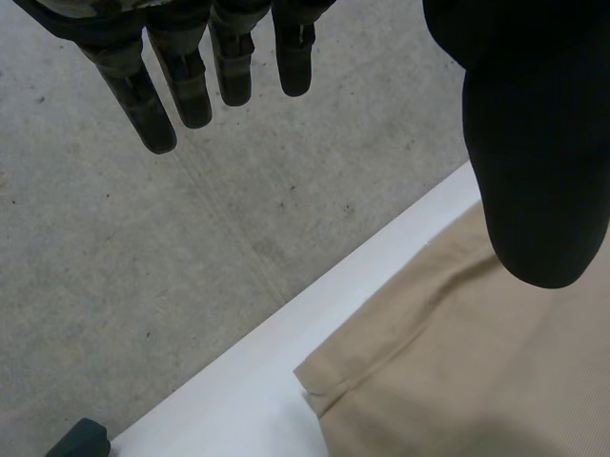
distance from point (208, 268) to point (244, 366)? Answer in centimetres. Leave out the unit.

19.0

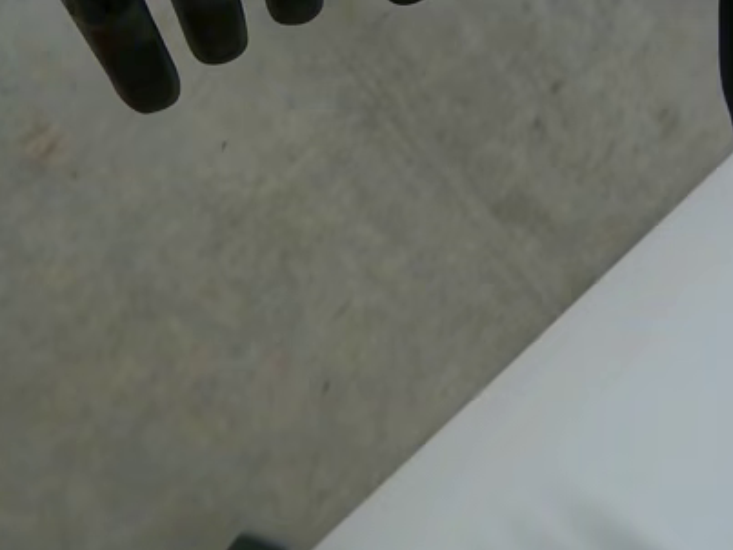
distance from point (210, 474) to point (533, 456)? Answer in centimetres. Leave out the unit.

29.4

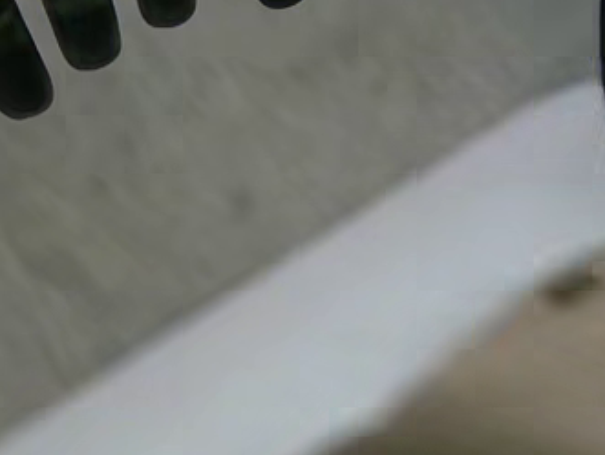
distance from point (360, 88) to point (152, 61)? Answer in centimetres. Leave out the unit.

22.4

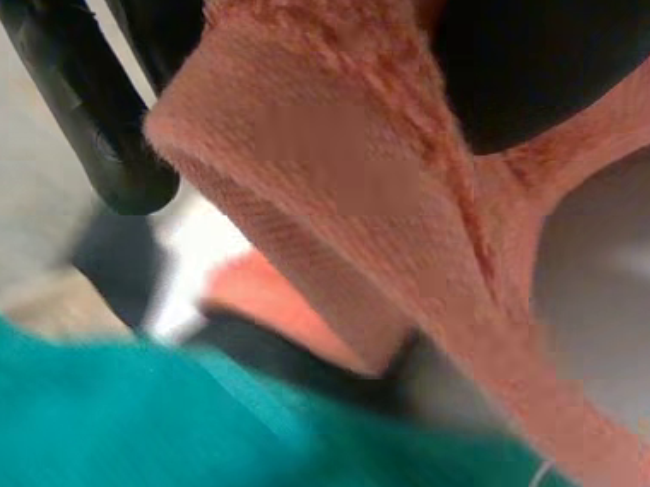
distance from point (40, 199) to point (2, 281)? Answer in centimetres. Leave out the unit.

7.8

